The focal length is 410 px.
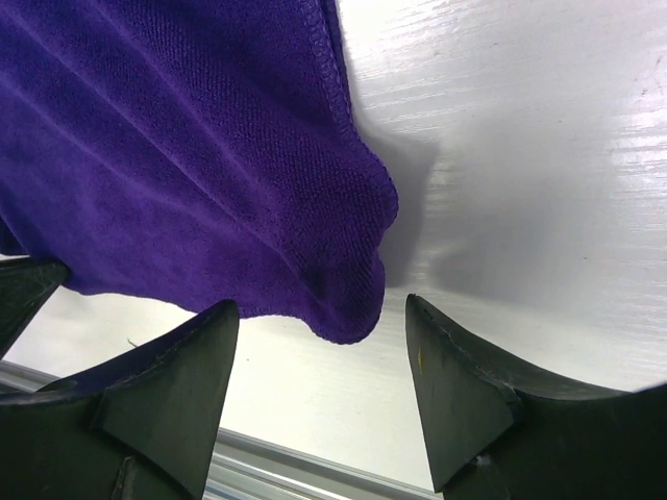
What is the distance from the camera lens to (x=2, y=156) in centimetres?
23.7

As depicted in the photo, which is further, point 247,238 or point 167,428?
point 247,238

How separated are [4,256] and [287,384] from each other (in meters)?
0.232

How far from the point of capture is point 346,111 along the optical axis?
0.432ft

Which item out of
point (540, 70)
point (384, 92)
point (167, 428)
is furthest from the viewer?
point (384, 92)

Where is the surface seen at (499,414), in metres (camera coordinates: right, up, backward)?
(0.026, -0.025, -0.064)

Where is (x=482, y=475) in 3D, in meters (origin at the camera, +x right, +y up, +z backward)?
(0.026, -0.040, -0.073)

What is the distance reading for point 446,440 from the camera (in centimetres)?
9.6

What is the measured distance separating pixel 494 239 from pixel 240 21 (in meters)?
0.107

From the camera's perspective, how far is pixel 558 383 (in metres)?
0.070

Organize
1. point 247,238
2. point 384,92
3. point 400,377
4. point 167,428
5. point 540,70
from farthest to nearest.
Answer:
point 400,377
point 247,238
point 384,92
point 540,70
point 167,428

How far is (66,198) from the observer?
22.5 cm

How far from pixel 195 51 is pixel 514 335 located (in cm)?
14.7

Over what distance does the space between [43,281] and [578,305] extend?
298mm

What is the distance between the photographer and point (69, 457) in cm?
5.7

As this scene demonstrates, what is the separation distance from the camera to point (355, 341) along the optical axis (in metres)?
0.160

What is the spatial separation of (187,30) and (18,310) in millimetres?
224

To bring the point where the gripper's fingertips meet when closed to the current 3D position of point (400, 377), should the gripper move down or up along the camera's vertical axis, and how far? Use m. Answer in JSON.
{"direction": "down", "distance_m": 0.039}

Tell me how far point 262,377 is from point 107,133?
155 millimetres

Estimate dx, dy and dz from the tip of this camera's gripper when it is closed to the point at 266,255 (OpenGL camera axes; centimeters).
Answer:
(-2.3, 1.8, -2.0)

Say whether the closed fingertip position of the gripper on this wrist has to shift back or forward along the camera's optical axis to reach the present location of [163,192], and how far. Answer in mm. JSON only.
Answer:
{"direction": "forward", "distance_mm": 27}

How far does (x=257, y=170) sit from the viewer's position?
137 mm

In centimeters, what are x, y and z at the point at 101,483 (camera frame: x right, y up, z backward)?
(-3.8, -3.8, -6.6)

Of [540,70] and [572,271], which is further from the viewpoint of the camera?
[572,271]

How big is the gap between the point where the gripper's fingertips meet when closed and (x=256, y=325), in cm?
8.5

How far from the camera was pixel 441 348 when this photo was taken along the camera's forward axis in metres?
0.099
